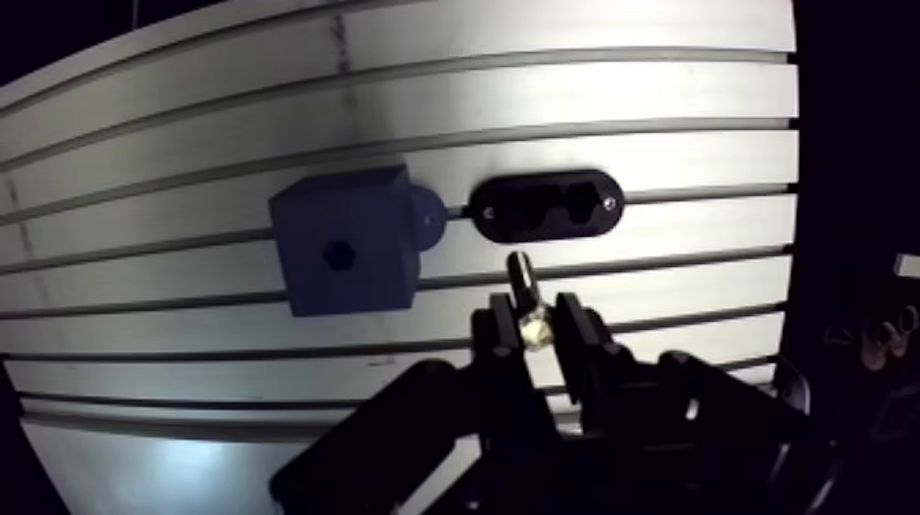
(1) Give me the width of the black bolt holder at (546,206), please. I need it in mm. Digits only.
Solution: 45
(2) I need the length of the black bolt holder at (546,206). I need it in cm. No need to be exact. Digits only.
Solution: 11
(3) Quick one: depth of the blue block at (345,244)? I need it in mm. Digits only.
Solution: 299
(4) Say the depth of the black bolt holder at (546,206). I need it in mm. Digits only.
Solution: 333
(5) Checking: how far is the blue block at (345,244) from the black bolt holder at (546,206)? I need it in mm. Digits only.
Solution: 130
